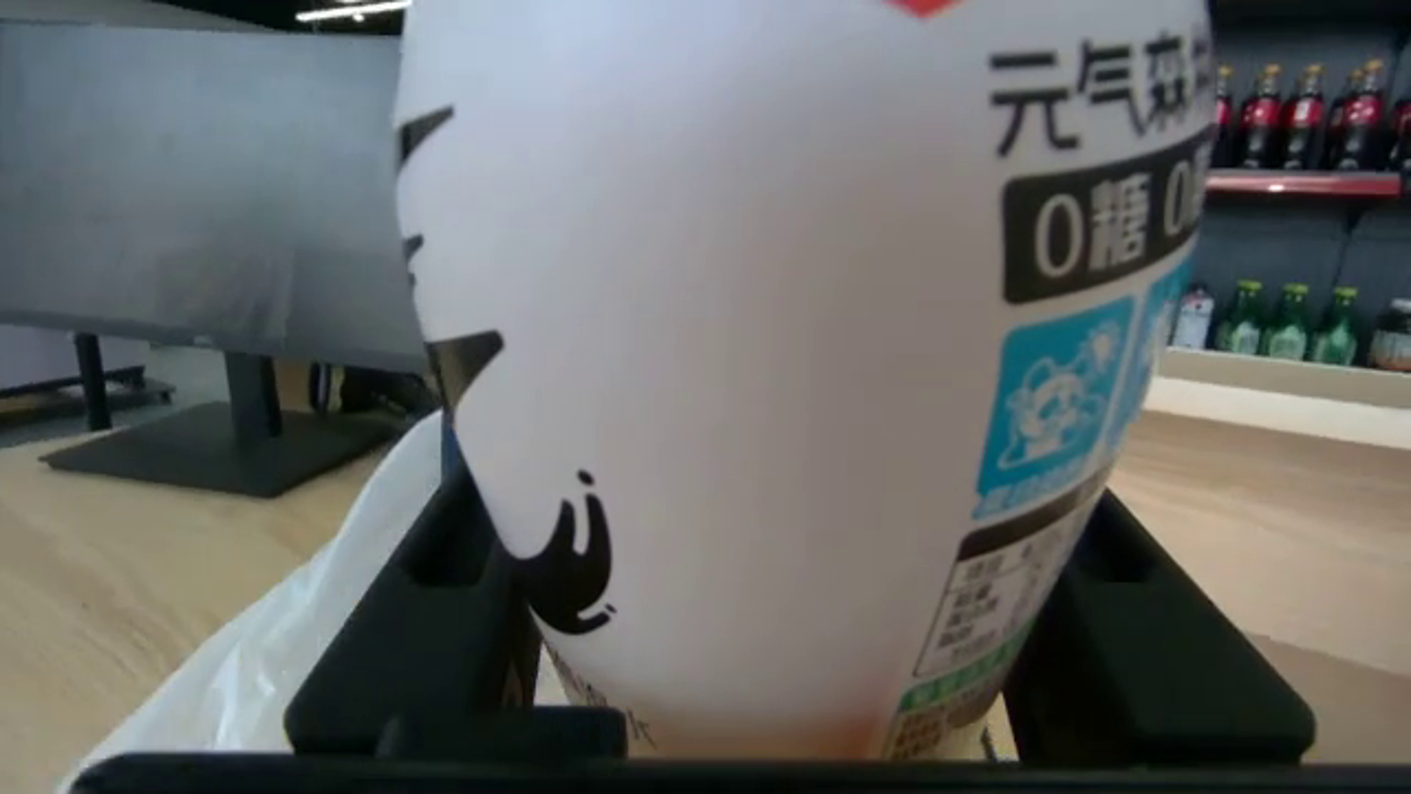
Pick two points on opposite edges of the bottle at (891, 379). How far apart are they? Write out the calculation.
Actual size ≈ 6.4 cm
Endpoints: (444, 379), (1149, 379)
Size in the image = 1149 - 444 = 705 px
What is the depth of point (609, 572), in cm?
6.7
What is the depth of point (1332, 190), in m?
1.64
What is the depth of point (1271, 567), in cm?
44.5
